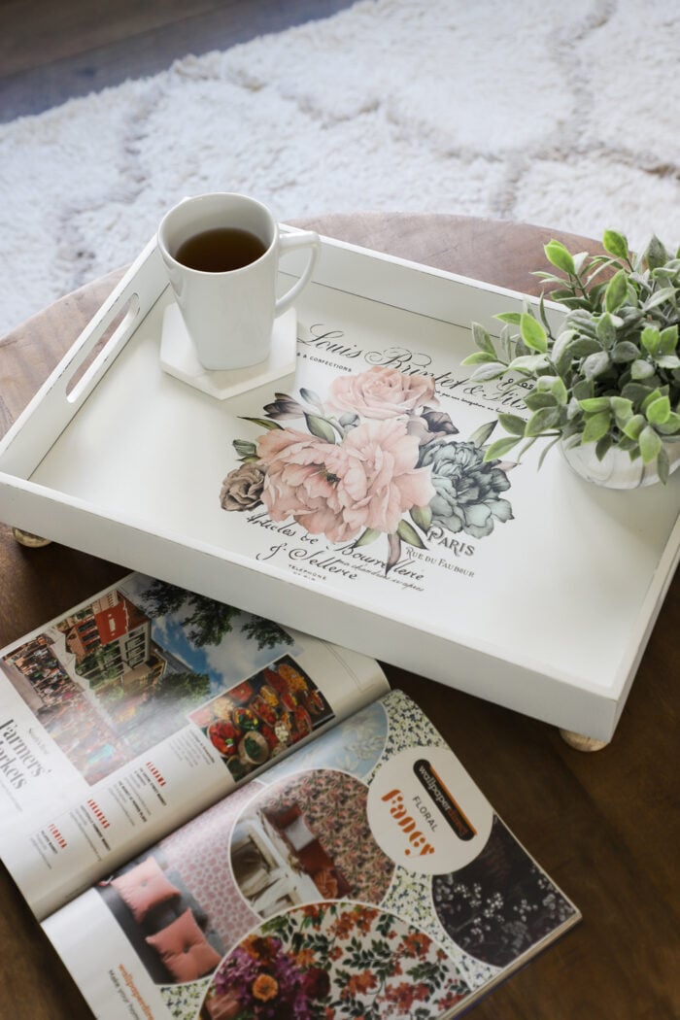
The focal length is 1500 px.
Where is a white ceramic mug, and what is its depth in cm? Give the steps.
Location: (231, 291)
Opposite edges: (221, 191), (240, 367)
Size in the image = √((240 - 221)² + (367 - 191)²) = 177 px
True size ≈ 12.4 cm
Depth = focal length × true size / size in the image = 1500 × 12.4 / 177 = 105.1 cm
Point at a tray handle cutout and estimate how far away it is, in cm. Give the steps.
Location: (103, 346)
Opposite edges: (68, 401), (137, 292)
Size in the image = √((137 - 68)² + (401 - 292)²) = 129 px
True size ≈ 9.3 cm
Depth = focal length × true size / size in the image = 1500 × 9.3 / 129 = 108.1 cm
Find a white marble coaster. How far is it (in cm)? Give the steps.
Location: (232, 378)
Opposite edges: (160, 356), (294, 358)
Size in the image = √((294 - 160)² + (358 - 356)²) = 134 px
True size ≈ 9.7 cm
Depth = focal length × true size / size in the image = 1500 × 9.7 / 134 = 108.6 cm
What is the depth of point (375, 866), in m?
0.928
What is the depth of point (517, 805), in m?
0.956
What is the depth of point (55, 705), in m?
0.979
